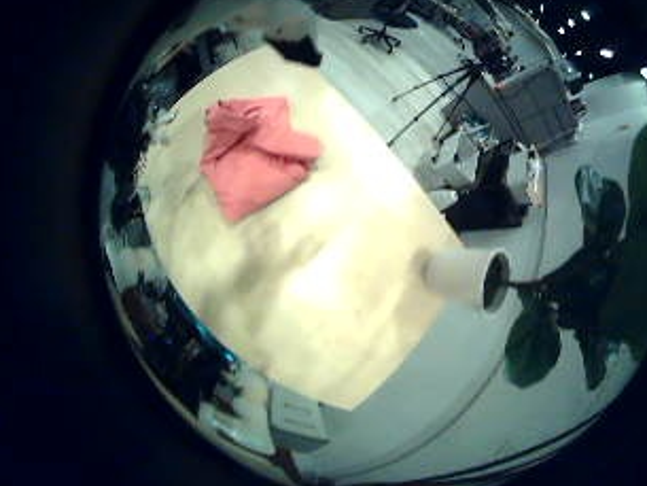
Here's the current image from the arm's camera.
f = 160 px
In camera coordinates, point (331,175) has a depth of 402 millimeters.
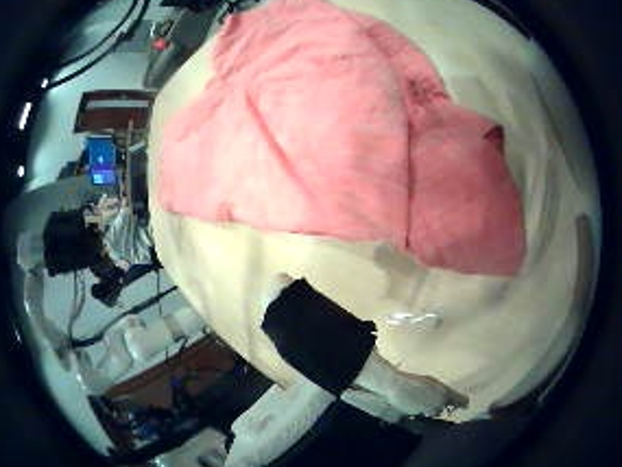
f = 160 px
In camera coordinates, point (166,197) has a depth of 331 millimeters.
